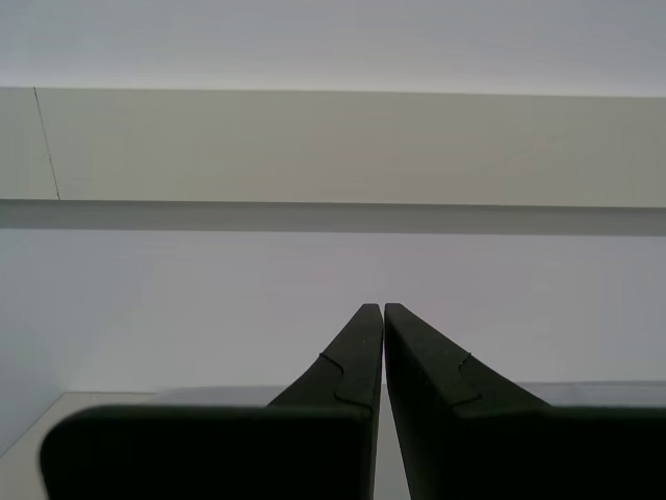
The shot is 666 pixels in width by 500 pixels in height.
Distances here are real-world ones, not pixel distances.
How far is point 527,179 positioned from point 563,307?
221mm

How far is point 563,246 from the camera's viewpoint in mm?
560

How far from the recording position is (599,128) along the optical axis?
474 millimetres

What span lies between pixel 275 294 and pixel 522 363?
389 mm

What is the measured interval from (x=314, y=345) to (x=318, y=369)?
1.800ft

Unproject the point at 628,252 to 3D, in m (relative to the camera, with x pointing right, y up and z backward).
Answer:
(0.403, 0.002, -0.566)

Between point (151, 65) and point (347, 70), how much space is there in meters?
0.223

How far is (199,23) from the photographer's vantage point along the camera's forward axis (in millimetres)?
450

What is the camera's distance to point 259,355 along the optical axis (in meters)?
0.606

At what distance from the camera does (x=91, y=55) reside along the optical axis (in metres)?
0.458

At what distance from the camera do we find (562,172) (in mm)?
489

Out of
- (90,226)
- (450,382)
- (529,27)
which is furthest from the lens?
(90,226)

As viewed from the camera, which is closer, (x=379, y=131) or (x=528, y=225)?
(x=379, y=131)

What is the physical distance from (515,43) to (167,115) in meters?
0.405

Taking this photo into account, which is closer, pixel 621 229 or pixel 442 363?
pixel 442 363

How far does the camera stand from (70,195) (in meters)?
0.486

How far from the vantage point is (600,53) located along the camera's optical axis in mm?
467

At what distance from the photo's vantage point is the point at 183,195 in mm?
489

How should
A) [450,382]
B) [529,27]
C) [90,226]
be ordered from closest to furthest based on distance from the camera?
[450,382] → [529,27] → [90,226]

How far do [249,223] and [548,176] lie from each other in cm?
38.0

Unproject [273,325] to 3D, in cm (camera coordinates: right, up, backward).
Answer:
(-9.7, -10.3, -59.1)

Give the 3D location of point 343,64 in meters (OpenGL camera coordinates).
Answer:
(0.004, 0.217, -0.466)

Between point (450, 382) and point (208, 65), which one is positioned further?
point (208, 65)
